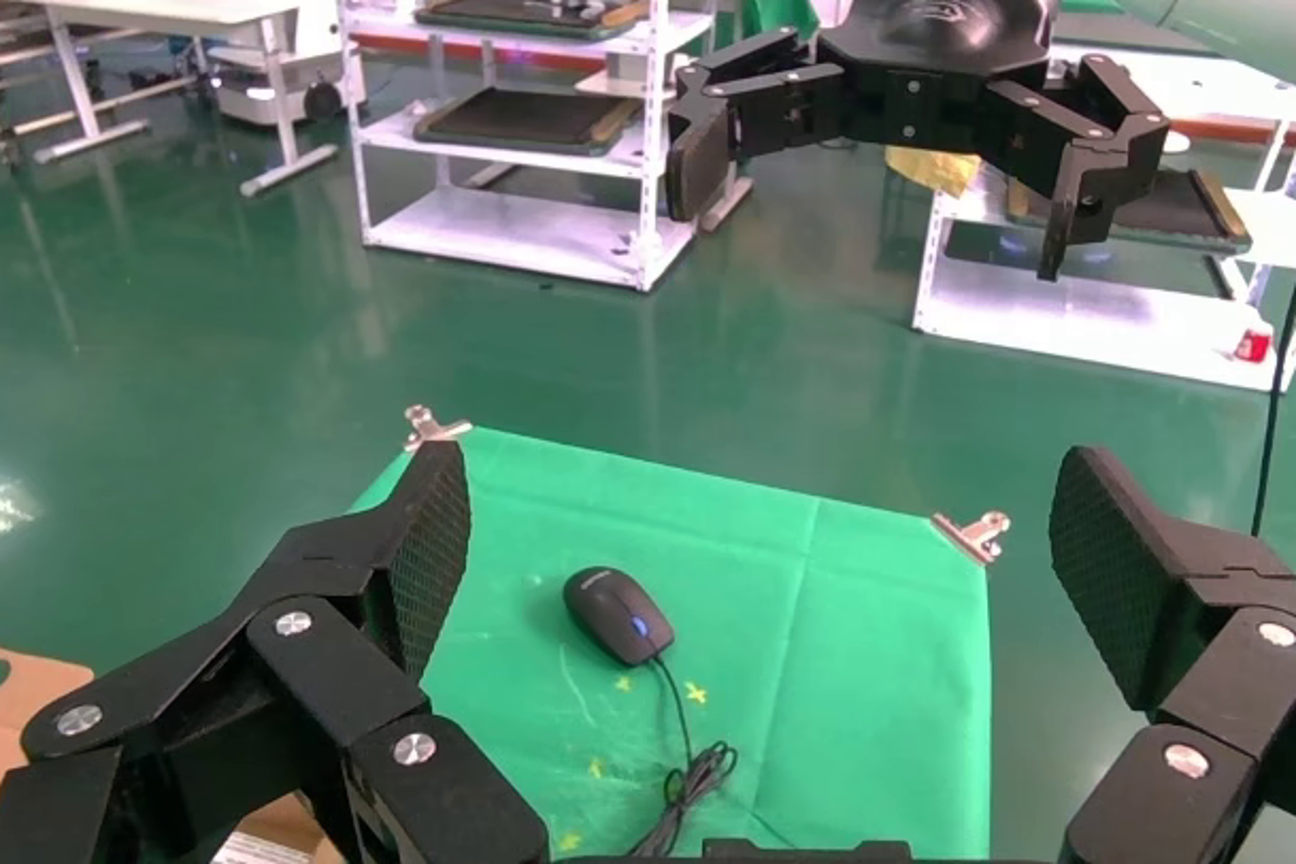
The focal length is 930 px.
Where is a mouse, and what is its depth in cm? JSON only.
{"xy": [611, 607], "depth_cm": 68.9}
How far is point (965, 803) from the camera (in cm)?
61.9
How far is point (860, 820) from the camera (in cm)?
60.6
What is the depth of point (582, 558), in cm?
78.8
